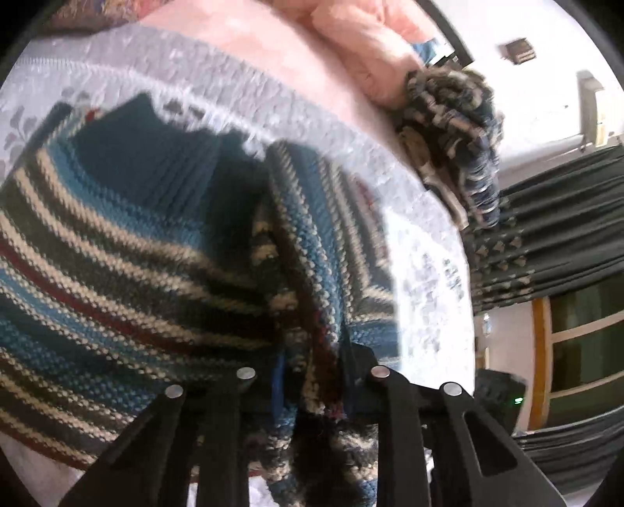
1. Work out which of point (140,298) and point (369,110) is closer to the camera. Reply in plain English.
In the depth comparison of point (140,298) and point (369,110), the closer one is point (140,298).
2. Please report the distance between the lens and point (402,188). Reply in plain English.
The estimated depth of point (402,188) from the camera is 441 millimeters.
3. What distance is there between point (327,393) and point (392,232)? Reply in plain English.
The Euclidean distance from point (327,393) to point (392,232) measures 322 millimeters.
